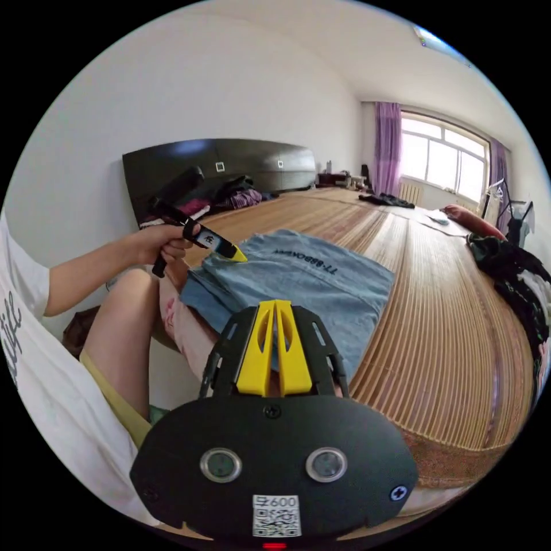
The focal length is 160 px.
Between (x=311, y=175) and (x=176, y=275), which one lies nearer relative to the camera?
(x=176, y=275)

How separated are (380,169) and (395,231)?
3.269 meters

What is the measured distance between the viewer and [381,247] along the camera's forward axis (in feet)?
1.363

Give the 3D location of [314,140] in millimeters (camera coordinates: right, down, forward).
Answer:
(494, -1819, 1554)

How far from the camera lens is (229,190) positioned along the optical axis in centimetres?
89.6

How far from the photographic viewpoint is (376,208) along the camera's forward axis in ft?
2.578

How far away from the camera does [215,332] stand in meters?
0.228

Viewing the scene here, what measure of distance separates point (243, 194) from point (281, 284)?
0.857 m

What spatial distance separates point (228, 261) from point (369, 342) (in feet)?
0.910

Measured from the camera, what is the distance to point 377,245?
420mm

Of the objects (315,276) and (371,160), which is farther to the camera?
(371,160)

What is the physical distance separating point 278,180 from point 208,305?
1.560 meters

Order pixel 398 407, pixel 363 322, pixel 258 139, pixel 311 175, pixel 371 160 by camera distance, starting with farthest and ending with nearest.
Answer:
pixel 371 160 → pixel 311 175 → pixel 258 139 → pixel 363 322 → pixel 398 407

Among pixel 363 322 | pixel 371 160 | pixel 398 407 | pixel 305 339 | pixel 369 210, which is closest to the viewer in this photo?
pixel 305 339

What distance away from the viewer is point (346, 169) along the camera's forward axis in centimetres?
228.8

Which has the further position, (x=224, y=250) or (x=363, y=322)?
(x=224, y=250)

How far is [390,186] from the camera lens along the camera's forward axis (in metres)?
2.438

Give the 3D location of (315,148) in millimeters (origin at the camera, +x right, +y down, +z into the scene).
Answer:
(506, -1743, 1621)

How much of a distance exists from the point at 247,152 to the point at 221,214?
2.594 feet

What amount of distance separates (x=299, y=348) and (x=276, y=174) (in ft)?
5.544

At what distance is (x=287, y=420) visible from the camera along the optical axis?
4.2 centimetres

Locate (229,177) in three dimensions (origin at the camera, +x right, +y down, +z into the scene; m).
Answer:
(-0.358, -0.838, 1.088)

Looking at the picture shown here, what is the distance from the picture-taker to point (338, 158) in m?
2.017
